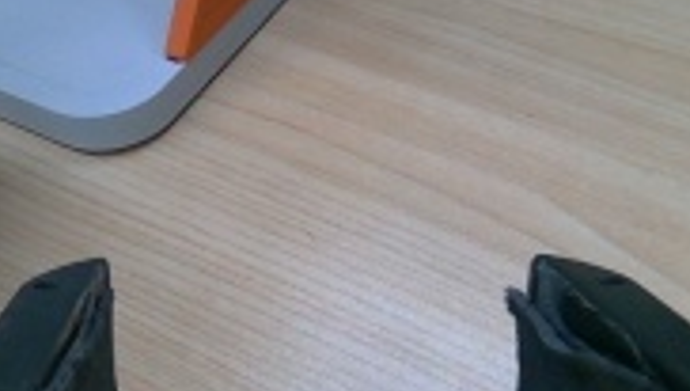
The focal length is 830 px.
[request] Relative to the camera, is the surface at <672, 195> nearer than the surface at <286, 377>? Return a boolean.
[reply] false
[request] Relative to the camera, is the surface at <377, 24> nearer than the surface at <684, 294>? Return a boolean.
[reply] false
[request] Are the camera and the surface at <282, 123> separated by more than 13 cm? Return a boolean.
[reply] true
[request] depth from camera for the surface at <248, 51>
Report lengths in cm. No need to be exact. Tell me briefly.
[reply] Approximately 25 cm.
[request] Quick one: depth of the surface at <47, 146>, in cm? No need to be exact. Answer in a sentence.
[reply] That's 23 cm.
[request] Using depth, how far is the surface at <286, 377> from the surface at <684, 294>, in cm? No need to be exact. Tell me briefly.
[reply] Just about 9 cm.
